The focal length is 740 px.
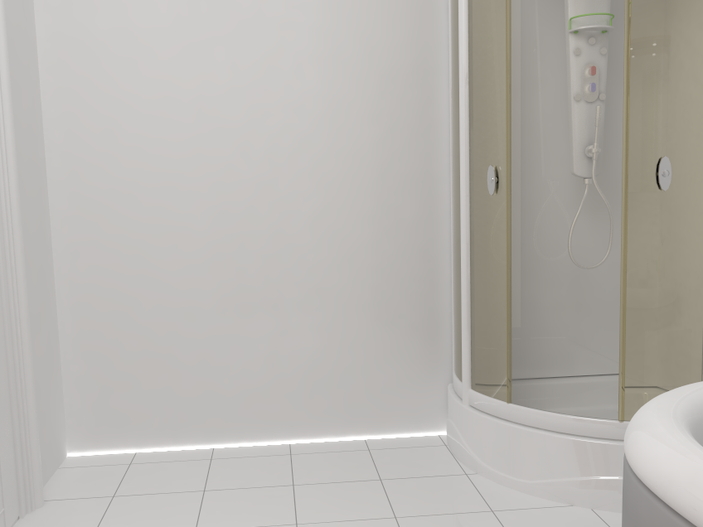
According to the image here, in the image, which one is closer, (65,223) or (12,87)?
(12,87)

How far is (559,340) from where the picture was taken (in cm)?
330

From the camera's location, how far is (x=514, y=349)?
3.28m

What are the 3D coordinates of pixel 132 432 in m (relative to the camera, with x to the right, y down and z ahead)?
(-0.95, 0.73, 3.15)

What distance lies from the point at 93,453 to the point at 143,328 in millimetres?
593

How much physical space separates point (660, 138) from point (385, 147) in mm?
1156

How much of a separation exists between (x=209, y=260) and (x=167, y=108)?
655 millimetres

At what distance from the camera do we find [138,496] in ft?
8.78

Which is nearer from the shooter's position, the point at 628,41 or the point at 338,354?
the point at 628,41

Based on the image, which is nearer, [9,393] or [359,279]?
[9,393]

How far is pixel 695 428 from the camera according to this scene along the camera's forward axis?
1.43 meters

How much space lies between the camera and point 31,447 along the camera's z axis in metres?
2.56

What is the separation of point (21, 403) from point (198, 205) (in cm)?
106

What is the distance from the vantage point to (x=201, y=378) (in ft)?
10.4

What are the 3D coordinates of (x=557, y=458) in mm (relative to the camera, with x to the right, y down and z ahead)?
(713, 676, 2549)

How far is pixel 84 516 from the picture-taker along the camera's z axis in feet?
8.24

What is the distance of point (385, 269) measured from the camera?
10.5ft

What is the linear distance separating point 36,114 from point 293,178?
106cm

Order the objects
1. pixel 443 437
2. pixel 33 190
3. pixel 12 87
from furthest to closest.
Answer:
pixel 443 437, pixel 33 190, pixel 12 87

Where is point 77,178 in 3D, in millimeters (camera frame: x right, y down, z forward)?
(-1135, -352, 3027)

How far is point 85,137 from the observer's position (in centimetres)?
302

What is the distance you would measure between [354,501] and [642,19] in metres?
1.86

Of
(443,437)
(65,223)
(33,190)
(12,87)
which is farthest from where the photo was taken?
(443,437)
